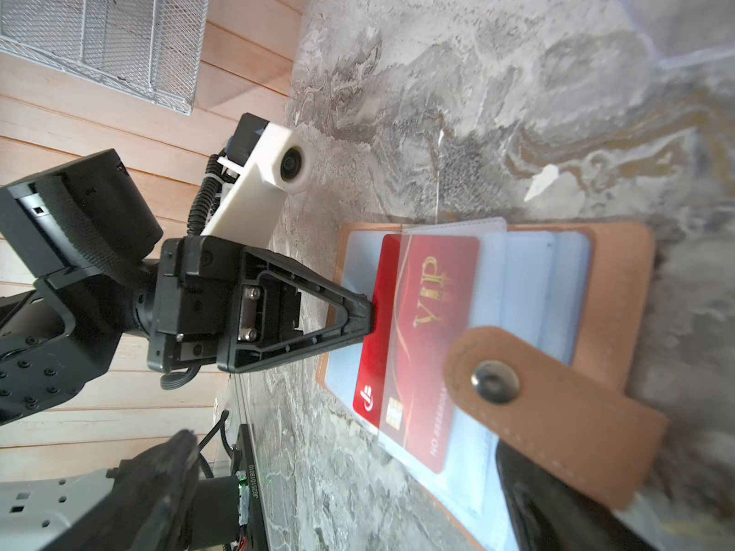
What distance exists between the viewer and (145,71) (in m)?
0.392

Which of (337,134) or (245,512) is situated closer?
(337,134)

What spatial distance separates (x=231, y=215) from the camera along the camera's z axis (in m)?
0.167

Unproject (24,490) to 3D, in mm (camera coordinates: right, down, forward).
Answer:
(-292, 170, 244)

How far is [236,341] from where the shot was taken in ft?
0.503

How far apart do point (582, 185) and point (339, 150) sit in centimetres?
21.1

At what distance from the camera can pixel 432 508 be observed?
0.429ft

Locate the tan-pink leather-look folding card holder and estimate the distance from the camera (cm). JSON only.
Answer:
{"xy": [617, 295], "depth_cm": 8.3}

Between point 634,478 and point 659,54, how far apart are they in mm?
97

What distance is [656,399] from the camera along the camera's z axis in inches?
3.05

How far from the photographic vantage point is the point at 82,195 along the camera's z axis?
161 millimetres

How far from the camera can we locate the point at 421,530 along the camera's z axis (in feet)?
0.443

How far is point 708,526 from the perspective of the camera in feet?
0.225

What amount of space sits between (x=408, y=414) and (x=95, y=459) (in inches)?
29.32

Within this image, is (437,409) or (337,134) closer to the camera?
(437,409)

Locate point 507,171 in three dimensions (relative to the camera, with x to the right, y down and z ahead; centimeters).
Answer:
(5.3, -3.7, 12.0)

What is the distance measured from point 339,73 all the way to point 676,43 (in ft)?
0.878
